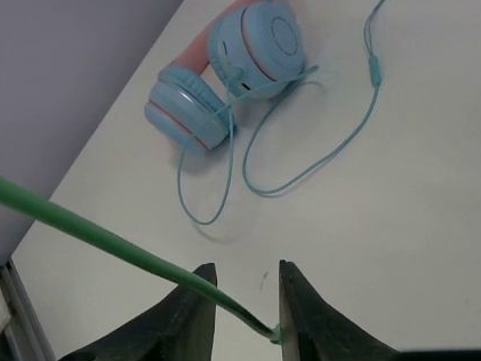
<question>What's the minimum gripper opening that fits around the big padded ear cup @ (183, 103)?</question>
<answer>2.9 inches</answer>
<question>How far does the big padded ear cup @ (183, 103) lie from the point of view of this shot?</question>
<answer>14.6 inches</answer>
